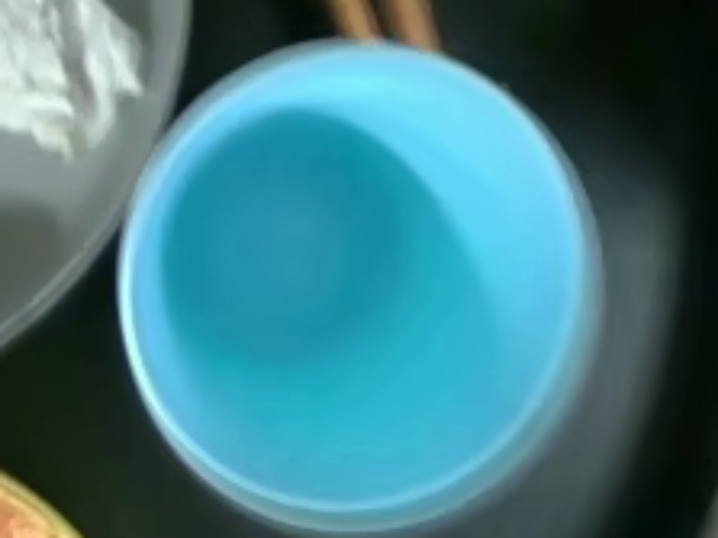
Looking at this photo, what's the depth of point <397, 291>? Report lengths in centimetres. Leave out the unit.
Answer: 23.7
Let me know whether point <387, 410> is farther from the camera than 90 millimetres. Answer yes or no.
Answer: Yes.
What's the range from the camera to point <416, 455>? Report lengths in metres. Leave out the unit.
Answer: 0.180
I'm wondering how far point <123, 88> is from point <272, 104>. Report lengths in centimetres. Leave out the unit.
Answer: 6.5
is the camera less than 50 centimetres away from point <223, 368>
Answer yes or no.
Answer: Yes.
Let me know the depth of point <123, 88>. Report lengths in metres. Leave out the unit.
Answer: 0.225
